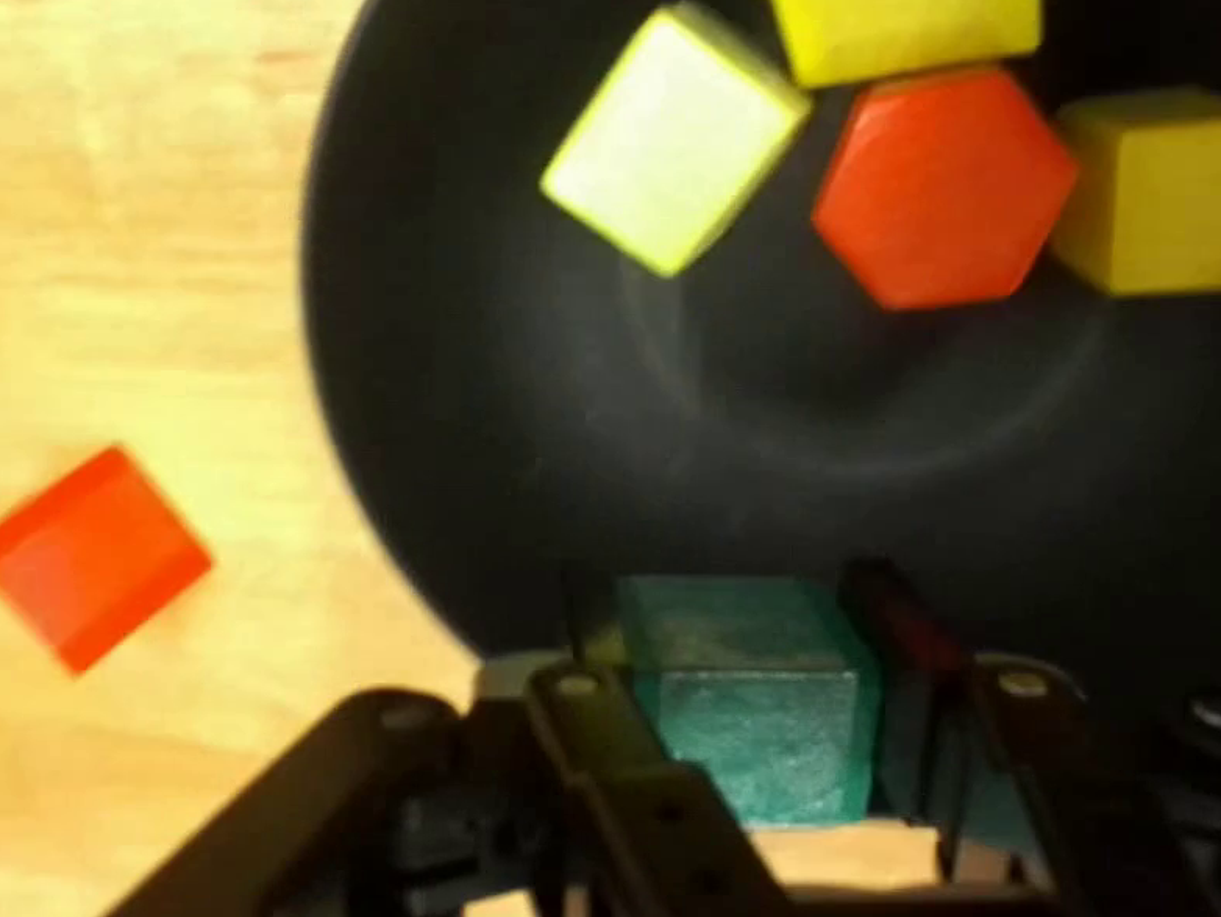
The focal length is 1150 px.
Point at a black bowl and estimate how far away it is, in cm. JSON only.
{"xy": [1178, 483], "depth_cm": 19.9}
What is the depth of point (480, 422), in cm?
21.4
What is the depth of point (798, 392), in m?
0.231
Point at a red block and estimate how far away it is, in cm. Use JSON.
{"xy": [954, 167], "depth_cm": 17.9}
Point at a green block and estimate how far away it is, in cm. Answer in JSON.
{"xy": [754, 667], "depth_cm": 14.5}
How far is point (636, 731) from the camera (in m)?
0.116
